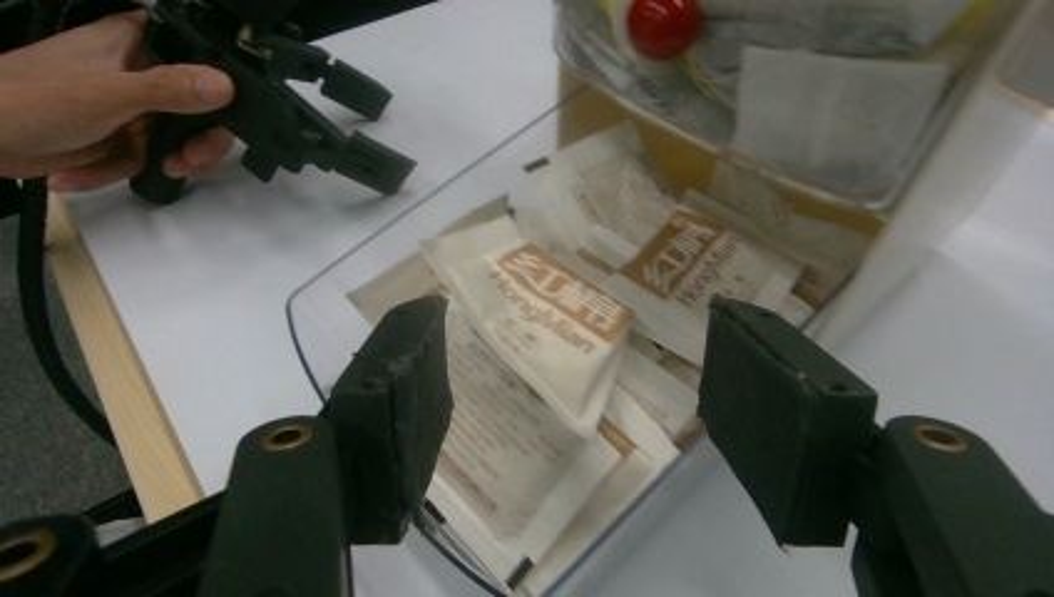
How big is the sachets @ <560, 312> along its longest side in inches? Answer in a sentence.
It comes to about 2.4 inches.
